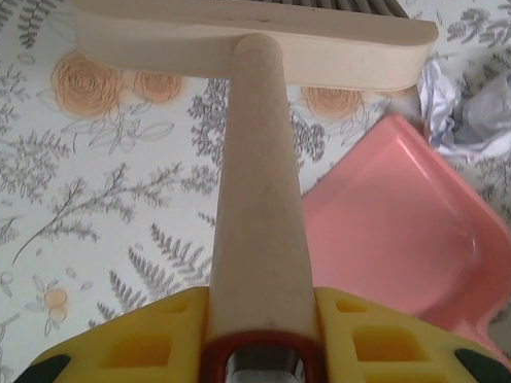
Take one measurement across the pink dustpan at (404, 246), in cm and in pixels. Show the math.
Physical size ≈ 13.9 cm
Opposite edges: (329, 171), (487, 329)
Apparent size = sqrt((487 - 329)^2 + (329 - 171)^2) = 223 px
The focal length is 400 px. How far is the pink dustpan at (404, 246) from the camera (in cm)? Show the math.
Distance from the camera = focal length * physical size / apparent size = 400 * 13.9 / 223 = 24.9 cm
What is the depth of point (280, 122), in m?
0.12
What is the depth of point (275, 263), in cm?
8.1
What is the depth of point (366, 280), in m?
0.26
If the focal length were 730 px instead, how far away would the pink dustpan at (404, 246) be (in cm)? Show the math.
Distance from the camera = focal length * physical size / apparent size = 730 * 13.9 / 223 = 45.5 cm
